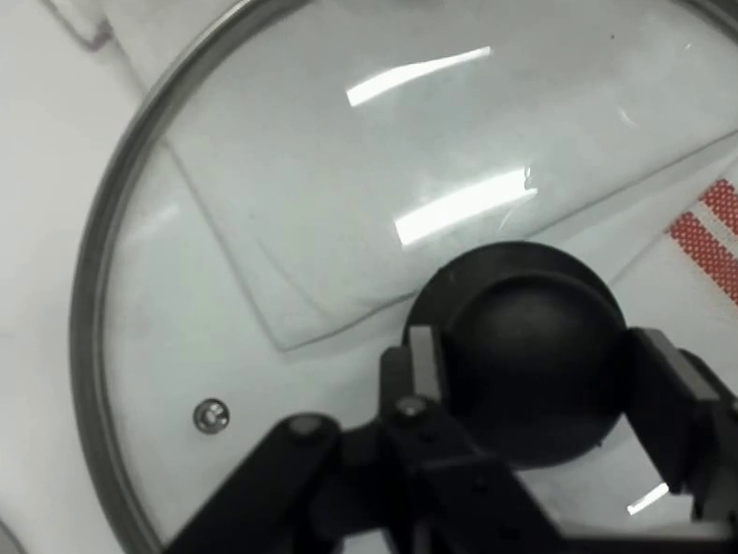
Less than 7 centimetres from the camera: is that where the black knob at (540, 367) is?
no
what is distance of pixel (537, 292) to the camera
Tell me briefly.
The depth of pixel (537, 292) is 15.8 centimetres.
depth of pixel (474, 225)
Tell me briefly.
Pixel (474, 225) sits 21.3 centimetres from the camera.
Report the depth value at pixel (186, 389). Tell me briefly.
Relative to the camera, pixel (186, 389) sits at a depth of 21.9 centimetres.
